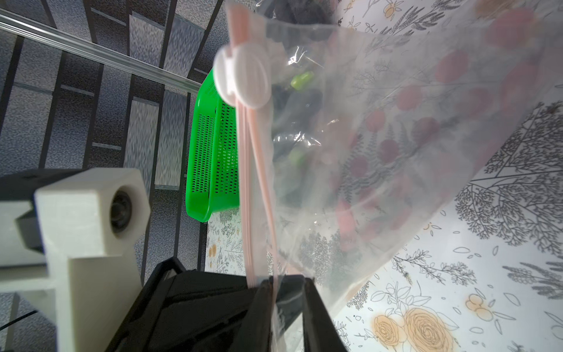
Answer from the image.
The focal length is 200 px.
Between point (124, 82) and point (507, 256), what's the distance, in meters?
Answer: Roughly 0.968 meters.
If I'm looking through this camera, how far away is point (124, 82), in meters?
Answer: Close to 0.681 meters.
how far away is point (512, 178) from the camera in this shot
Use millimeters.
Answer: It's roughly 151 millimeters from the lens.
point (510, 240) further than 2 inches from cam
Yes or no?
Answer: yes
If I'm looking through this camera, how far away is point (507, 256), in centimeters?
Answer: I'd say 14.9 centimeters.
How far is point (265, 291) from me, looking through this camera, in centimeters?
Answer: The camera is 8.3 centimeters from point (265, 291).
